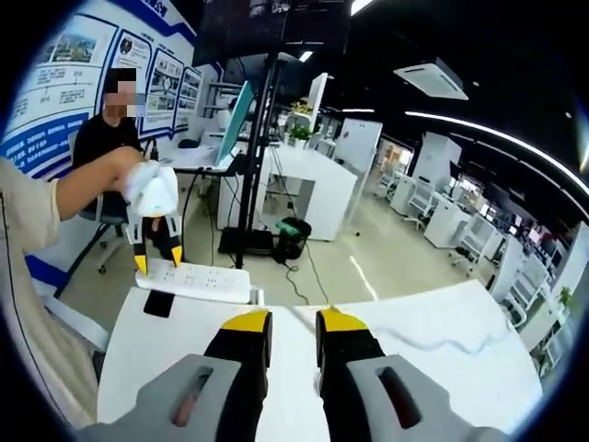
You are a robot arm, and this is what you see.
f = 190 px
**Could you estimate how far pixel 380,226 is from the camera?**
Maybe 278.3 centimetres.

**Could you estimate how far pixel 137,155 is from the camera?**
Maybe 23.0 centimetres.

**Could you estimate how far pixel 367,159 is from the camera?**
Maybe 185.1 centimetres.

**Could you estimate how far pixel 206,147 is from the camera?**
Maybe 70.6 centimetres.

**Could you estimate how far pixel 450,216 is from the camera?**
Maybe 233.4 centimetres.

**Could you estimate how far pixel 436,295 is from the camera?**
Maybe 42.5 centimetres.

